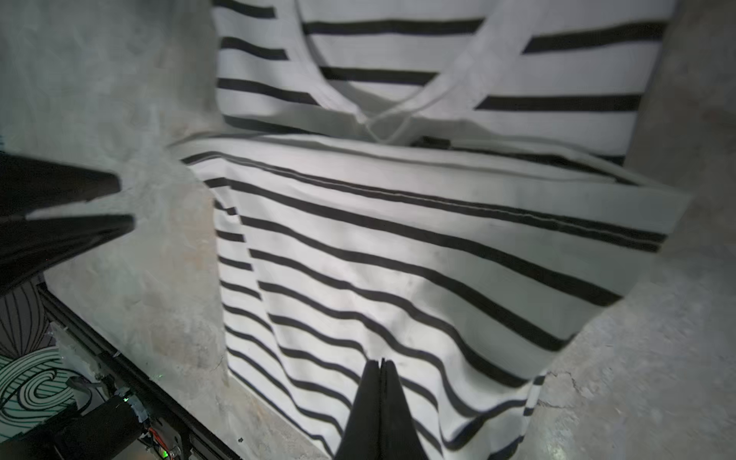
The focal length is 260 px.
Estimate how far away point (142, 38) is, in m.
0.174
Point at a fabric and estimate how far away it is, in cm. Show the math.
Location: (392, 72)
Edge pixels: (217, 81), (647, 81)
Span in pixels = 647 - 217 = 430 px
Physical span ~ 19.1 cm
Depth = focal length * physical span / span in pixels = 260 * 19.1 / 430 = 11.5 cm
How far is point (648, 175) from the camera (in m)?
0.089
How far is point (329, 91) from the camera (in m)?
0.121
